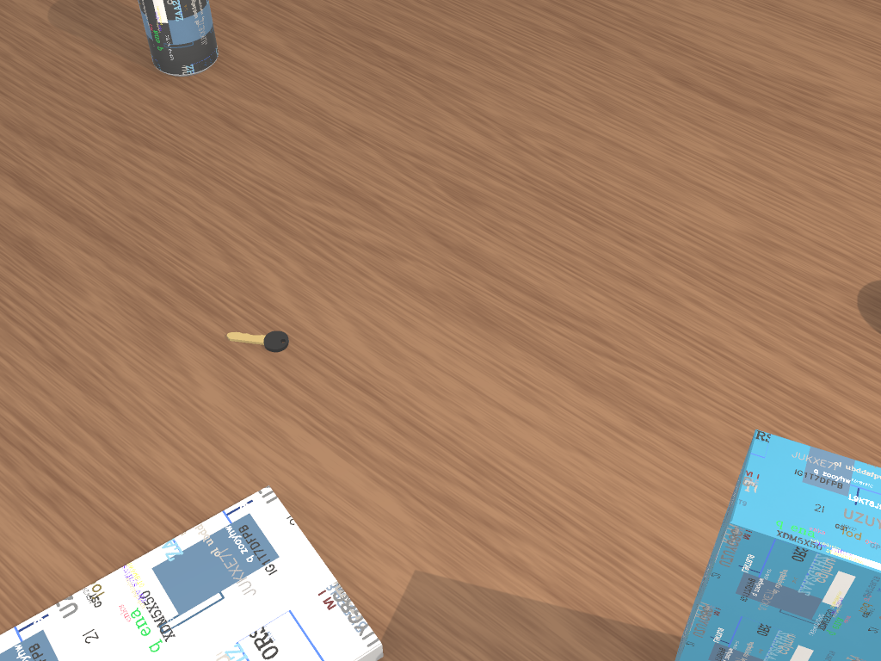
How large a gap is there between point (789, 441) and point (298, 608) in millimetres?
327

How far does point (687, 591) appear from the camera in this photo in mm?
703

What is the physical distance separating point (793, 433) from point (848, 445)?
3.9 centimetres

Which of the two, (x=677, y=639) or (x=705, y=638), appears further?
(x=677, y=639)

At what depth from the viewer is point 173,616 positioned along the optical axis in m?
0.675

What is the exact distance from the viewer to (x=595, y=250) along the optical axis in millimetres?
914

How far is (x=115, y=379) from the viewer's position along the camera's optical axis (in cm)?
82.4

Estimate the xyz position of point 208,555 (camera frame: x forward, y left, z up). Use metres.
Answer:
(0.703, 0.151, -0.146)

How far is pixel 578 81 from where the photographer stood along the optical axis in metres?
1.073

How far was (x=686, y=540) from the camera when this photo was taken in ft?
2.391

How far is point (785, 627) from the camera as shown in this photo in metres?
0.525

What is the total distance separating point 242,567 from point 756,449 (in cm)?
34.8

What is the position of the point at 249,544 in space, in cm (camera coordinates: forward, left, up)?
(70.8, 12.5, -14.0)

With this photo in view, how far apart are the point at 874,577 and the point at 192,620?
40.5 centimetres

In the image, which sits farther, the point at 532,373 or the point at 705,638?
the point at 532,373

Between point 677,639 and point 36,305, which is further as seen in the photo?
point 36,305

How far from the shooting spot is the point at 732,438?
784 mm
